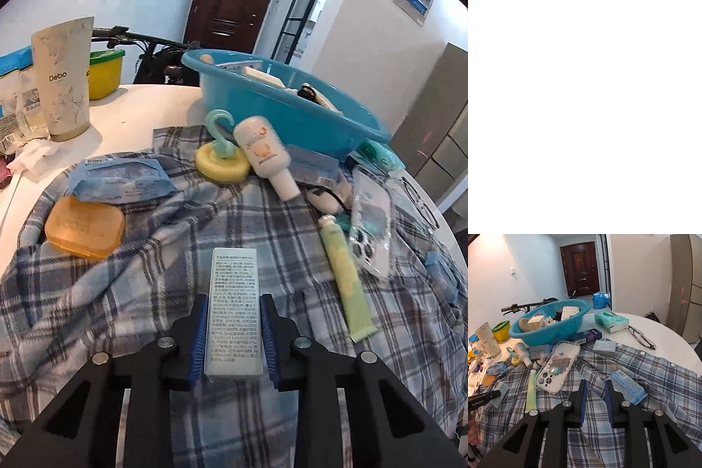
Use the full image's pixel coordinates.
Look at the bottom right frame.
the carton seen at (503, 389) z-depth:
10.0 in.
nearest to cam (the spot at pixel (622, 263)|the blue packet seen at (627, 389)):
The blue packet seen at (627, 389).
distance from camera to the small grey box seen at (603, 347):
11.9 in.
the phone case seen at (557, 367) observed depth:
10.7 in.
